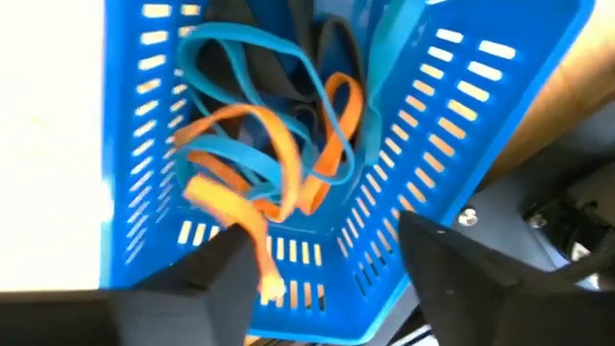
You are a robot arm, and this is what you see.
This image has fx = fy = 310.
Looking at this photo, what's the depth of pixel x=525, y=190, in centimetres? 15.1 cm
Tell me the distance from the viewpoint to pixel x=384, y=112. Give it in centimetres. 14.6 cm
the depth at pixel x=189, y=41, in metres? 0.099 m
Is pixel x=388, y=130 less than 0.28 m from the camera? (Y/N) Y
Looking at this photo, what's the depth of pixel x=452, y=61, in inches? 4.6 in
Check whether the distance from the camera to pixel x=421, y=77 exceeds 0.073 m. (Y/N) Y
